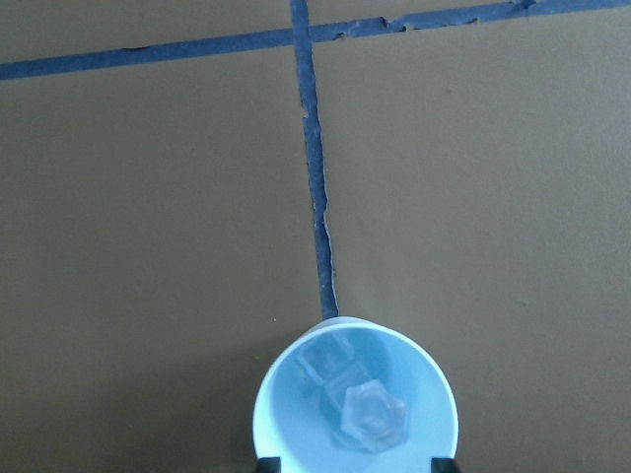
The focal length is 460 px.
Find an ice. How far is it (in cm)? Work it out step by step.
Location: (373, 414)
Edge pixels: (373, 379), (373, 451)
Size in pixels = 451 - 379 = 72 px
Real size ≈ 3.5 cm
Depth = focal length * real size / size in pixels = 460 * 3.5 / 72 = 22.4 cm
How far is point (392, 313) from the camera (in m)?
0.254
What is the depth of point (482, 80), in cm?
25.5
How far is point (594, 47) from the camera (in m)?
0.254
